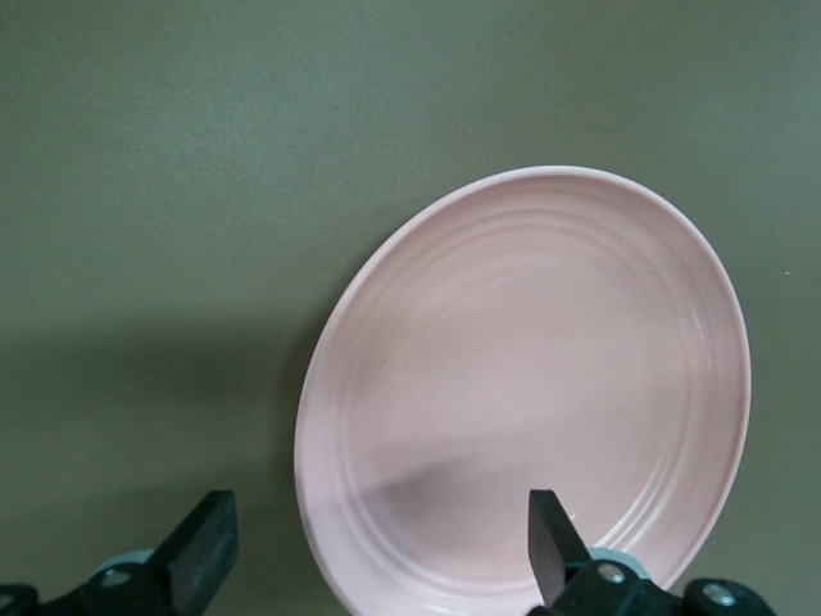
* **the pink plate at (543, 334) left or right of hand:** right
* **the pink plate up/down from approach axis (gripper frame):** up by 5 centimeters
